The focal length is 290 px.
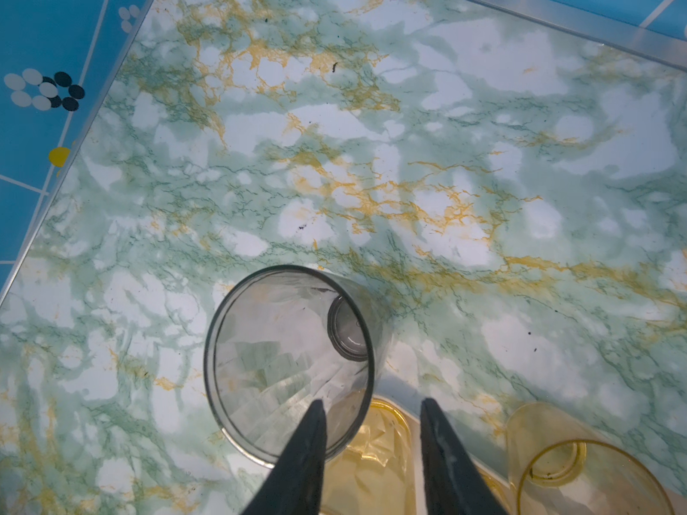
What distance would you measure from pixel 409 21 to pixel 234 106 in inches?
7.94

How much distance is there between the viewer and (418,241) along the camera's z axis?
25.4 centimetres

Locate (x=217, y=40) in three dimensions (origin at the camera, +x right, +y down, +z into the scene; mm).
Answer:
(-143, -236, 344)

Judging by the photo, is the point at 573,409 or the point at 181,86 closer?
the point at 573,409

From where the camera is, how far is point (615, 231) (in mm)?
206

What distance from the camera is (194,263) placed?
0.330m

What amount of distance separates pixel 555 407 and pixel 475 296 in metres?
0.096

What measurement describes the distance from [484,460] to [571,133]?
0.859ft

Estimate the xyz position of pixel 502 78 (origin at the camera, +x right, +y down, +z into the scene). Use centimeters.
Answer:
(14.2, -15.0, 24.0)

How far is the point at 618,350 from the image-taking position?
7.90 inches

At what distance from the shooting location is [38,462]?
0.373 meters

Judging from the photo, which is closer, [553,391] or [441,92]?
[553,391]

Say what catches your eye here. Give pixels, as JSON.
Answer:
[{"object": "smoky grey tumbler", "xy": [289, 356]}]

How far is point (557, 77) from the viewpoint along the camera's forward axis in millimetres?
226

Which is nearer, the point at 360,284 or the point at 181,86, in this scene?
the point at 360,284

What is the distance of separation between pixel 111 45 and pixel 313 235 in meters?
0.429

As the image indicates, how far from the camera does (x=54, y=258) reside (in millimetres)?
395

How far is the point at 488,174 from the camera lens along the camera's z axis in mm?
239
